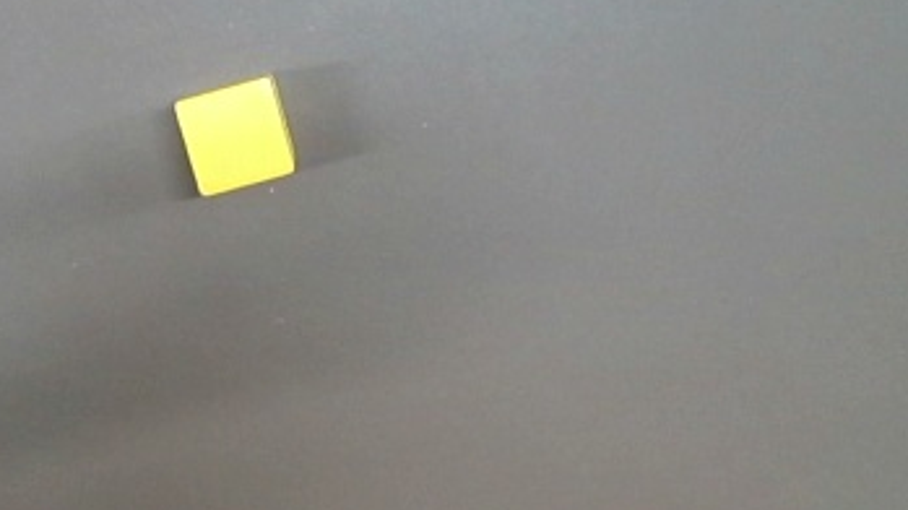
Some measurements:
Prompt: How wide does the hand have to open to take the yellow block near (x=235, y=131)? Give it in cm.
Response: About 5.0 cm, judging by the image.

